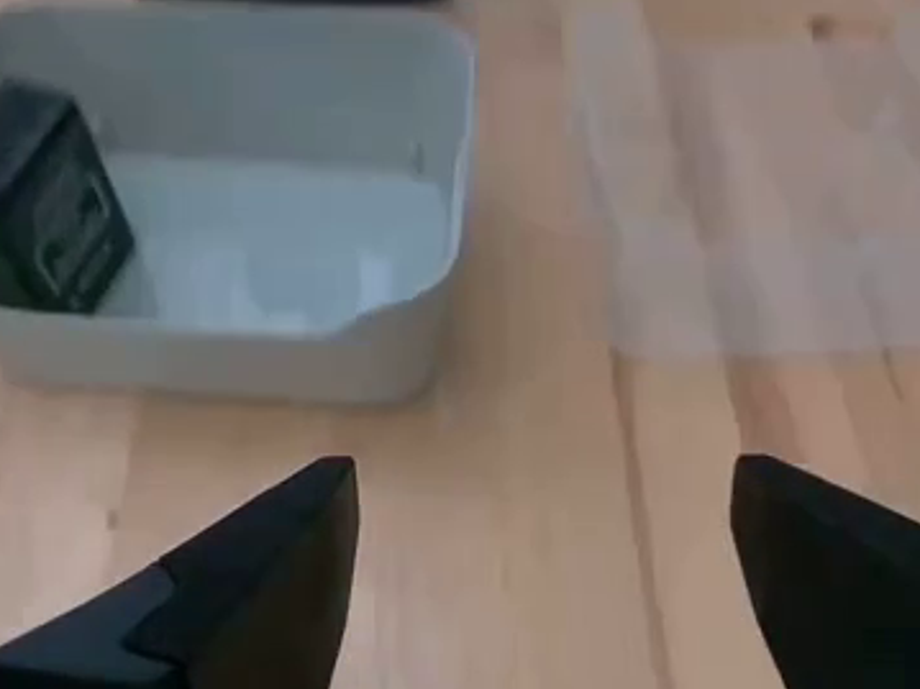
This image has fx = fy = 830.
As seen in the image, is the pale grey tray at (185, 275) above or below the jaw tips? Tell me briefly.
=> In the image, the pale grey tray at (185, 275) is above the jaw tips.
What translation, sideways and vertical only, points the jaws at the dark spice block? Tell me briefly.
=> Approximately 15.7 cm to the left and 1.4 cm up.
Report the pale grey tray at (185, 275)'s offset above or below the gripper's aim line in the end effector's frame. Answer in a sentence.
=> The TCP, moving up or down in the tool frame to center on the pale grey tray at (185, 275), needs to go 3.2 cm down.
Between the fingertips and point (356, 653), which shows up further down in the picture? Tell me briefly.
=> In the picture, point (356, 653) appears further down.
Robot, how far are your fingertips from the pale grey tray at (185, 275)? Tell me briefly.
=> 28.1 cm in a straight line.
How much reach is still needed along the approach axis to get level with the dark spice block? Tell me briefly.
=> About 17.9 cm along the axis.
